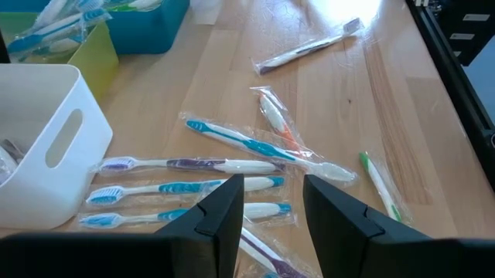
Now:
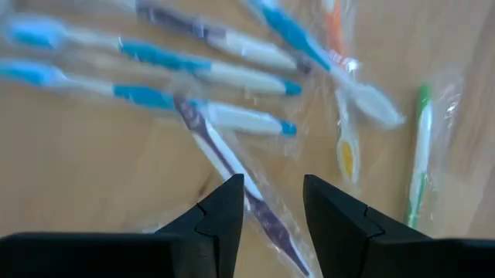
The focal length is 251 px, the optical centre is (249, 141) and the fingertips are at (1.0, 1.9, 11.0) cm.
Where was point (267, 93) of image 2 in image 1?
[262, 188]
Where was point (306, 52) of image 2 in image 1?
[277, 155]
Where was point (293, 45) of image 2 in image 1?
[268, 154]
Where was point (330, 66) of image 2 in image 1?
[295, 158]
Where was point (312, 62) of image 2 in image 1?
[283, 161]
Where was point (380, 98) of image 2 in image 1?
[336, 166]
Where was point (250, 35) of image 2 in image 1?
[240, 158]
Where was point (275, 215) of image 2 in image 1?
[298, 272]
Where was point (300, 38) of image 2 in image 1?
[270, 149]
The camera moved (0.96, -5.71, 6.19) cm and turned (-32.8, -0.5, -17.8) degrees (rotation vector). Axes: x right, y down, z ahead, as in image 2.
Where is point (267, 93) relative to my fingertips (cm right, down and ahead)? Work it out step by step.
In image 1: (262, 188)
Lens distortion: small
Without the rotation = (262, 188) rotated by (32.8, 0.5, 17.8) degrees = (273, 43)
Shift in y = 43 - 93 = -50 px
Pixels from centre = 43 - 141 = -98 px
Depth = (focal length × move down - pixels from centre × move ahead) / shift = (251 × (-5.71) - (-98) × 6.19) / (-50) = (-1433.21 - (-606.62)) / (-50) = -826.59 / (-50) = 16.5 cm
Right of the camera = (x - centre x) × depth / focal length = (267 - 249) × 16.5 / 251 = 1.2 cm
Down from the camera = (y - centre y) × depth / focal length = (93 - 141) × 16.5 / 251 = -3.2 cm
From the fingertips = (right, down, depth) - fingertips = (1.2, -3.2, 16.5) - (1.0, 1.9, 11.0) = (0.2, -5.1, 5.5) cm
Between the fingers? no
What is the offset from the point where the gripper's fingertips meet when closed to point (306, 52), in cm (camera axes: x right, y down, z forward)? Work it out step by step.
In image 1: (277, 155)
Lens distortion: small
Without the rotation = (277, 155) rotated by (32.8, 0.5, 17.8) degrees = (302, 11)
Shift in y = 11 - 52 = -41 px
Pixels from centre = 11 - 141 = -130 px
Depth = (focal length × move down - pixels from centre × move ahead) / shift = (251 × (-5.71) - (-130) × 6.19) / (-41) = (-1433.21 - (-804.7)) / (-41) = -628.51 / (-41) = 15.3 cm
Right of the camera = (x - centre x) × depth / focal length = (306 - 249) × 15.3 / 251 = 3.5 cm
Down from the camera = (y - centre y) × depth / focal length = (52 - 141) × 15.3 / 251 = -5.4 cm
From the fingertips = (right, down, depth) - fingertips = (3.5, -5.4, 15.3) - (1.0, 1.9, 11.0) = (2.5, -7.3, 4.3) cm
Between the fingers? no
